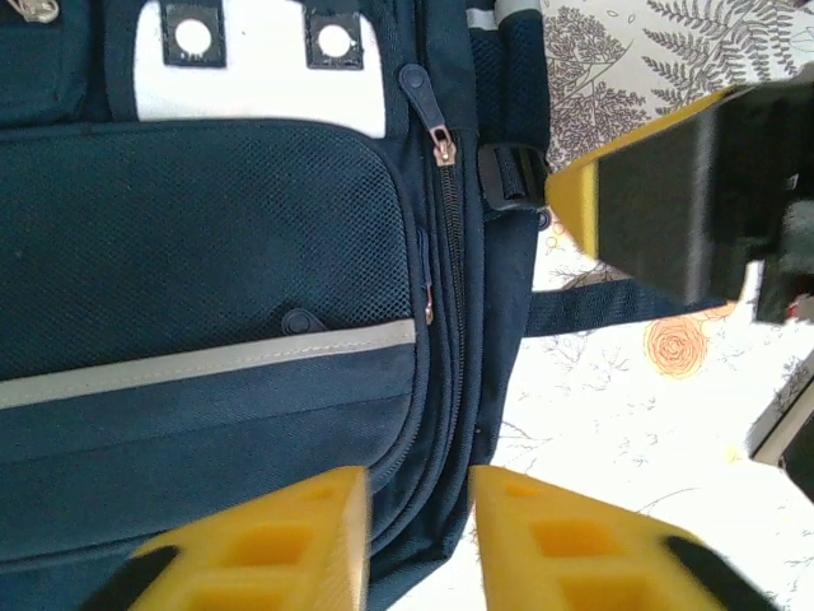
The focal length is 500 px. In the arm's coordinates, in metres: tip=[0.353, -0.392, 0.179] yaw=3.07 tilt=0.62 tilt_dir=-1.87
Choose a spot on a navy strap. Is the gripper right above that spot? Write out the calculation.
Navy strap: at (594, 306)
Going straight down, the gripper lands at: (378, 434)
Error right in the picture ≈ 0.122 m
Error up in the picture ≈ 0.060 m
Picture right, in the arm's axes = (cos(yaw), sin(yaw)) = (cos(3.07), sin(3.07)) = (-0.997, 0.072)
Picture up, in the arm's axes = (-sin(yaw), cos(yaw)) = (-0.072, -0.997)
Move = error right × picture right + error up × picture up = 0.122 × (-0.997, 0.072) + 0.060 × (-0.072, -0.997) = (-0.126, -0.051) m
Goal = tip + move = (0.353, -0.392) + (-0.126, -0.051) = (0.227, -0.443) m
Length of the move = √((-0.126)² + (-0.051)²) = 0.136 m
Lined up (within 0.02 m)? 0.136 ≥ 0.02, so no
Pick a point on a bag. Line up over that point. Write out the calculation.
Bag: at (272, 204)
Going straight down, the gripper lands at: (378, 434)
Error right in the picture ≈ -0.042 m
Error up in the picture ≈ 0.091 m
Picture right, in the arm's axes = (cos(yaw), sin(yaw)) = (cos(3.07), sin(3.07)) = (-0.997, 0.072)
Picture up, in the arm's axes = (-sin(yaw), cos(yaw)) = (-0.072, -0.997)
Move = error right × picture right + error up × picture up = -0.042 × (-0.997, 0.072) + 0.091 × (-0.072, -0.997) = (0.035, -0.094) m
Goal = tip + move = (0.353, -0.392) + (0.035, -0.094) = (0.388, -0.486) m
Length of the move = √(0.035² + (-0.094)²) = 0.100 m
Lined up before moving (within 0.02 m)? 0.100 ≥ 0.02, so no
